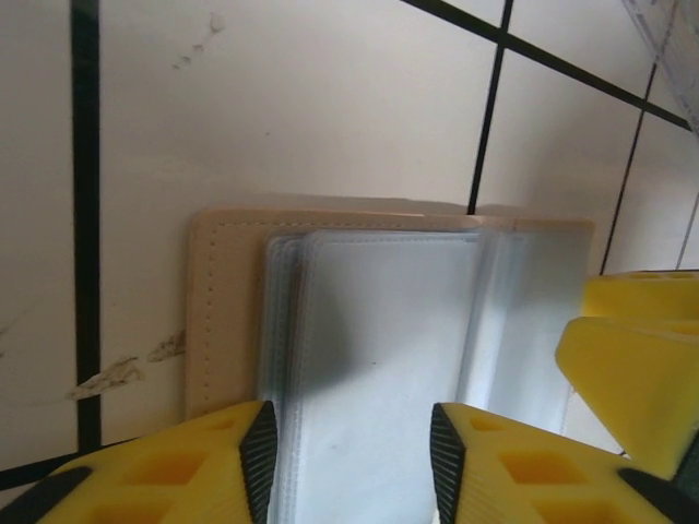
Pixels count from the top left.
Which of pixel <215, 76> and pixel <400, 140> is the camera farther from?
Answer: pixel <400, 140>
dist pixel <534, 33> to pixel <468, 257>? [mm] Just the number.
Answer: 70
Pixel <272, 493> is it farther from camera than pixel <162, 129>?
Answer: Yes.
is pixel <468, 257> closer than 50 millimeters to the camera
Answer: No.
